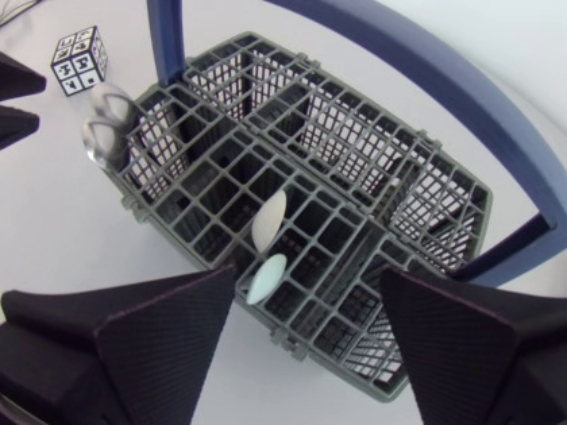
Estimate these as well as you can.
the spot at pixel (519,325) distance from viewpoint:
40 mm
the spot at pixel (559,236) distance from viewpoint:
65 mm
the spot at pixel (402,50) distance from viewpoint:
66 mm
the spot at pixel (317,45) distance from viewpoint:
382 mm
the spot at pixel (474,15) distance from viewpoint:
363 mm
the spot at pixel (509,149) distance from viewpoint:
63 mm
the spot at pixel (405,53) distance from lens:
67 mm
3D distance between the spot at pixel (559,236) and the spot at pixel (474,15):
509 mm
